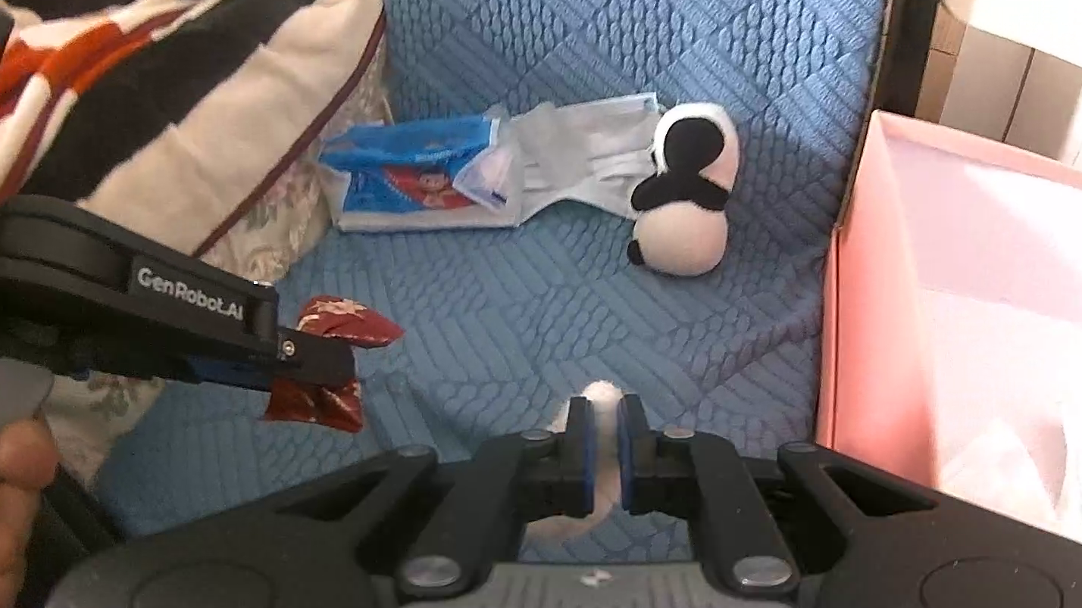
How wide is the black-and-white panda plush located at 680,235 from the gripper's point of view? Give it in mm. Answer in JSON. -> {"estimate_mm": 52}
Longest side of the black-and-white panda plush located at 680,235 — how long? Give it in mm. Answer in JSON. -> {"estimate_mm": 105}
